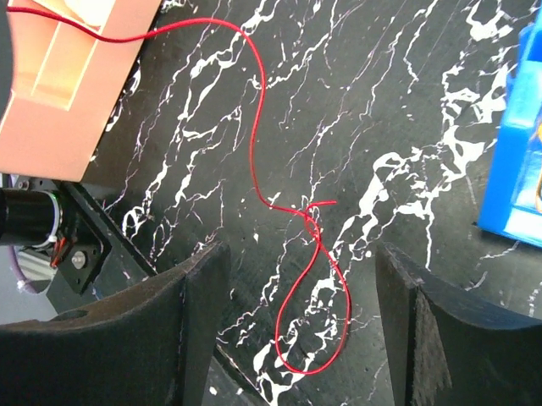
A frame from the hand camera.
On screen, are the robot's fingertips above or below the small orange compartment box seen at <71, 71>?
Below.
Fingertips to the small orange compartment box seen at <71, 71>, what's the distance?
Around 0.366m.
